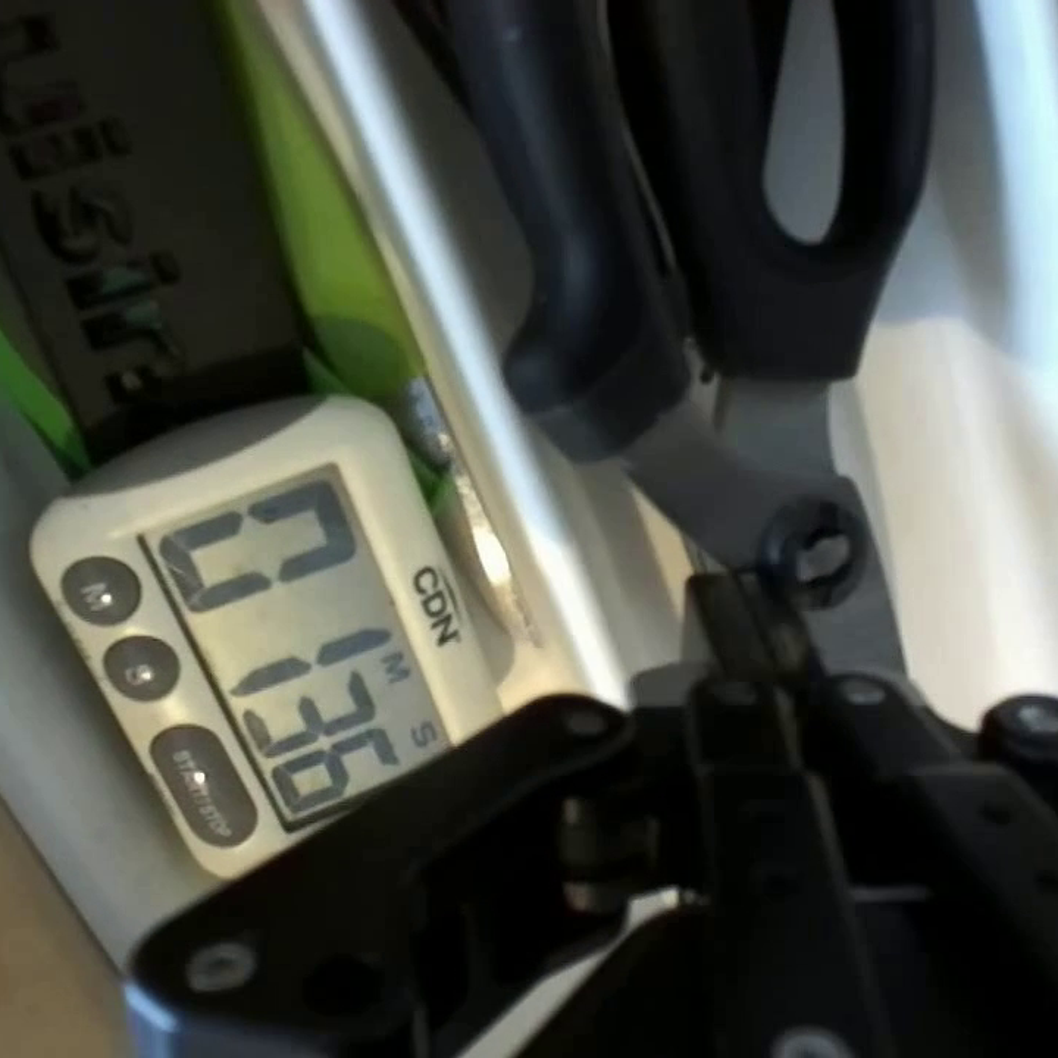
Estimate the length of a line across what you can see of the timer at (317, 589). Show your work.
Real size ~ 6.2 cm
Opposite edges: (109, 704), (432, 526)
Size in the image = sqrt((432 - 109)**2 + (704 - 526)**2) = 369 px
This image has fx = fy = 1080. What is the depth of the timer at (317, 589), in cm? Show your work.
Distance = focal length * real size / size in the image = 1080 * 6.2 / 369 = 18.1 cm
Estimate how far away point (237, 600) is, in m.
0.181
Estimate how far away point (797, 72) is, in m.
0.172
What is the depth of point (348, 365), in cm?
19.3
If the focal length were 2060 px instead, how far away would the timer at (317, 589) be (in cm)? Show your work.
Distance = focal length * real size / size in the image = 2060 * 6.2 / 369 = 34.6 cm
